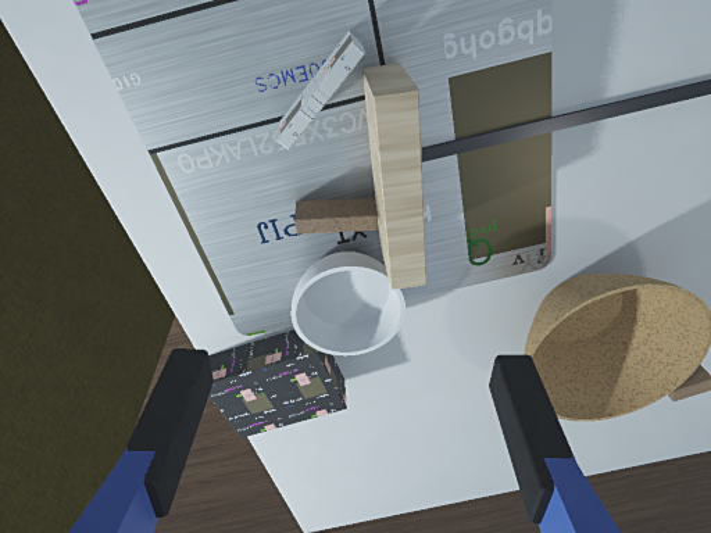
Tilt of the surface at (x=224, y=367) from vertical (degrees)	0
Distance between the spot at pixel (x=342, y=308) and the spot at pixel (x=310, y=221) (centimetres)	10.7
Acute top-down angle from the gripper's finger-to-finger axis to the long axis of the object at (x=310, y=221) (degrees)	2
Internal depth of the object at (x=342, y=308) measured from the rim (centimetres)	2.9
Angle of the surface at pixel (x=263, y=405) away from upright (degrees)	90
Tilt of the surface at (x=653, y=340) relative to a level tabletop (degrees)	60
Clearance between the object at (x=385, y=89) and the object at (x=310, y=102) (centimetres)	1.2
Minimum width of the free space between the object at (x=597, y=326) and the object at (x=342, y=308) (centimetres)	10.4
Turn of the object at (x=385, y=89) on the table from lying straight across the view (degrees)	83
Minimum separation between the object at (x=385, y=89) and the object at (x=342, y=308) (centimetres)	0.9
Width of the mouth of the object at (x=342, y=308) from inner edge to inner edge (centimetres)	8.6
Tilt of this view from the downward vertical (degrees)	34
